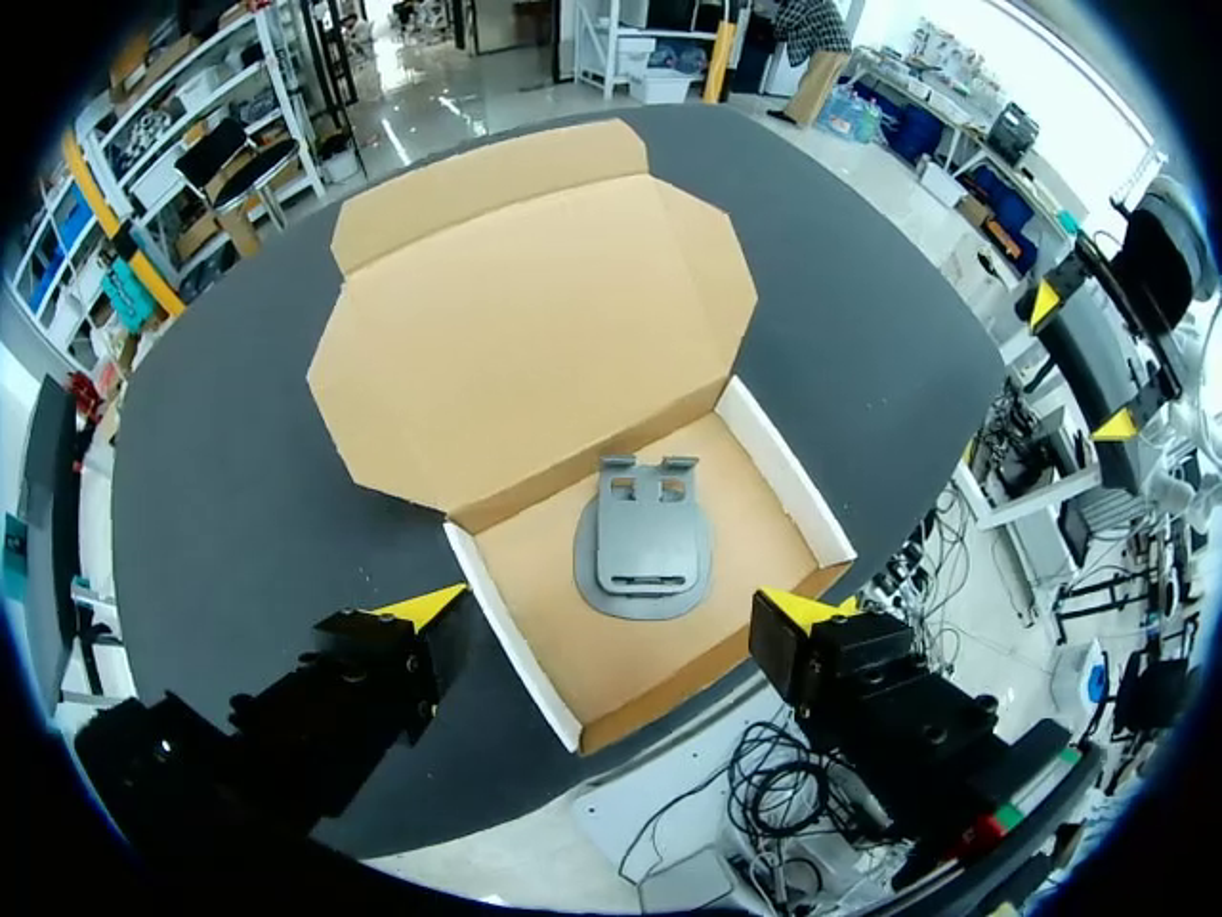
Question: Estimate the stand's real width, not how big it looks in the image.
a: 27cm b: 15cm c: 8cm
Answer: c

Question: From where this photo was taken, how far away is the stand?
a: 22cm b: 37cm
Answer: a

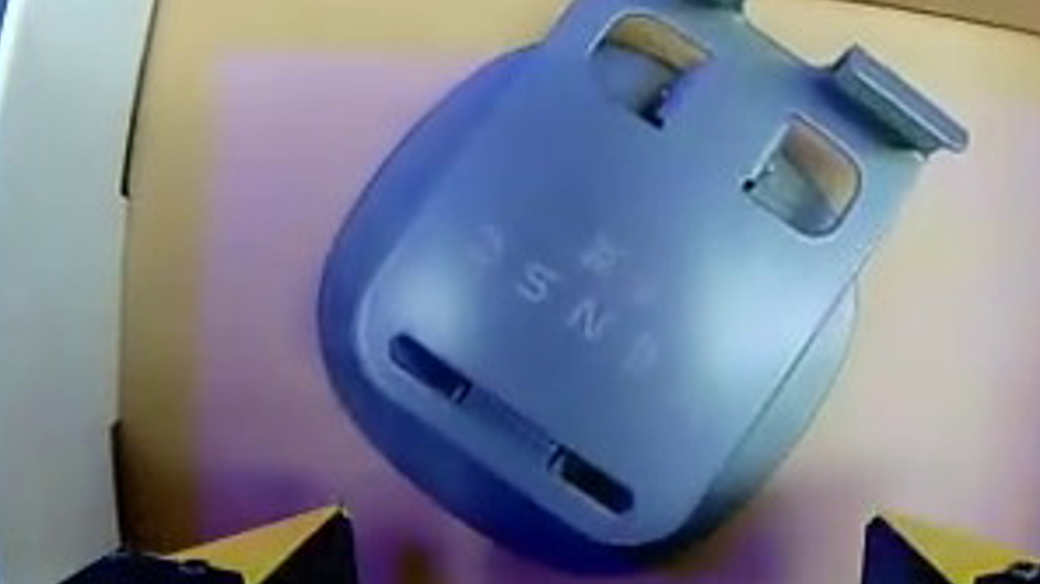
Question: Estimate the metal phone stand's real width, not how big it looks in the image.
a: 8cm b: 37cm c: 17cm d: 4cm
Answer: a

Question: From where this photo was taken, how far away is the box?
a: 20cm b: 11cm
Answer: b

